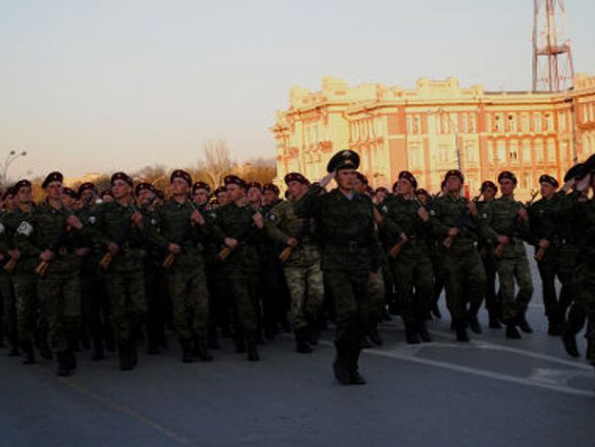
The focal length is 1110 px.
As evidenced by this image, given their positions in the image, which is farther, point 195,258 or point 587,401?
point 195,258

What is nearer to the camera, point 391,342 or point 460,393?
point 460,393

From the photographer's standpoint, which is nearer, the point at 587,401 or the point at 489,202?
the point at 587,401

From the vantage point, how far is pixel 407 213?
14.4m

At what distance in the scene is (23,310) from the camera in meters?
13.3

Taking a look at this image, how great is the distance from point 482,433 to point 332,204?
3.27 m

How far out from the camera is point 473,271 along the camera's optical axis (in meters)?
13.9

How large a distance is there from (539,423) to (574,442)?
2.27 ft

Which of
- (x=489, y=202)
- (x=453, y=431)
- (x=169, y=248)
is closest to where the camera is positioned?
(x=453, y=431)

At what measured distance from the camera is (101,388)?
11.1m

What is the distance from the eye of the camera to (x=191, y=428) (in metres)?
8.55

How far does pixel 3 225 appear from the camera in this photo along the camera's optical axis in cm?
1348

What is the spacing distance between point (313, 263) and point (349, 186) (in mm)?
3301

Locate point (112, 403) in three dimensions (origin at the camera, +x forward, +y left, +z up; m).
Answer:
(9.98, 1.66, -1.62)

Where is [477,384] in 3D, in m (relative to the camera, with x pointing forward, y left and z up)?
(10.24, -1.65, -1.48)

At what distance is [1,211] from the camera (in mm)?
15612

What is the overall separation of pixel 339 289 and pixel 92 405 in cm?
253

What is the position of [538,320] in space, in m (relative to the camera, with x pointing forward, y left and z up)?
(15.87, -3.42, -1.38)

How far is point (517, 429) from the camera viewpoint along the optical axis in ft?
26.6

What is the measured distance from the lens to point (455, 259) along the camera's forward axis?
1402cm

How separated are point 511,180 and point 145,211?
5.08 metres

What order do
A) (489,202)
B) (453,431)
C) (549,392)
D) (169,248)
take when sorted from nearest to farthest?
(453,431) < (549,392) < (169,248) < (489,202)

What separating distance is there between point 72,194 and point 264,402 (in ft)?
25.6
